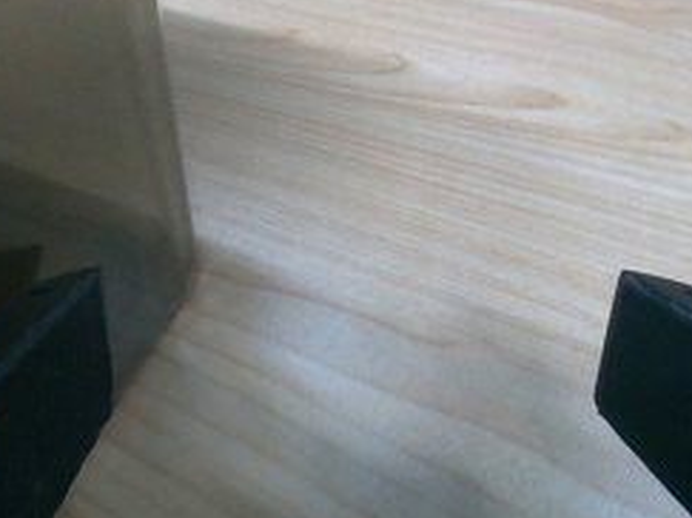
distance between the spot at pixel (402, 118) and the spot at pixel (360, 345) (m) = 0.080
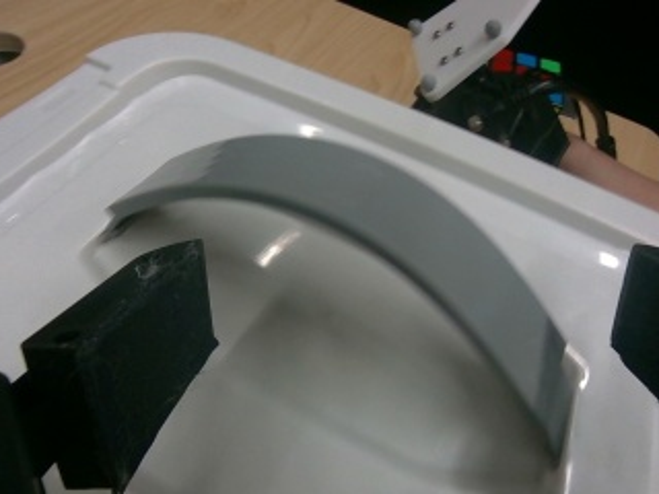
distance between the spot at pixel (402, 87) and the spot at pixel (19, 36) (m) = 0.323
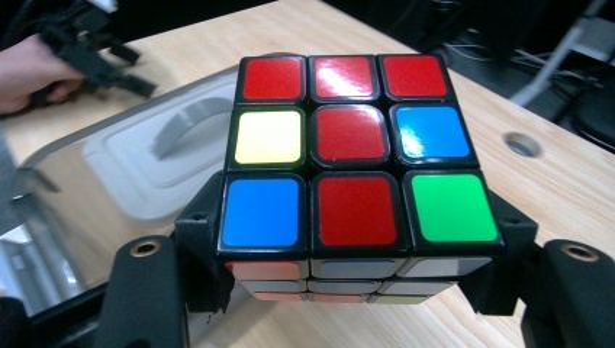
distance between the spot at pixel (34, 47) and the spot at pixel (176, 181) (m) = 0.223
